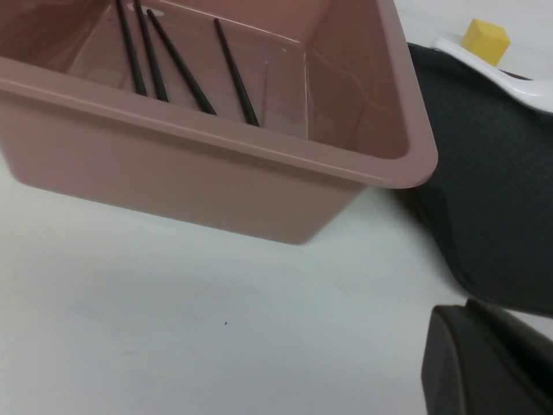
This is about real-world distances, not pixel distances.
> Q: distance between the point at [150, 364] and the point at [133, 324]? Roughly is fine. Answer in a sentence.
The distance of the point at [150, 364] from the point at [133, 324] is about 21 millimeters.
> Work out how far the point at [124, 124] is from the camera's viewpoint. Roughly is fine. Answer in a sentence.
The distance from the camera to the point at [124, 124] is 213 millimeters.
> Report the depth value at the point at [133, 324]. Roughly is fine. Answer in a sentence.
The z-distance from the camera to the point at [133, 324] is 238 millimeters.
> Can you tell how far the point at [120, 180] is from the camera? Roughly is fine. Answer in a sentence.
The estimated depth of the point at [120, 180] from the camera is 254 millimeters.
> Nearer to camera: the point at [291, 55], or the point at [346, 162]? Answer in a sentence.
From the camera's viewpoint, the closer of the point at [291, 55] and the point at [346, 162] is the point at [346, 162].
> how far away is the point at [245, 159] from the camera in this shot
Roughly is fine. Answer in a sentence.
The distance between the lens and the point at [245, 159] is 226 millimeters.
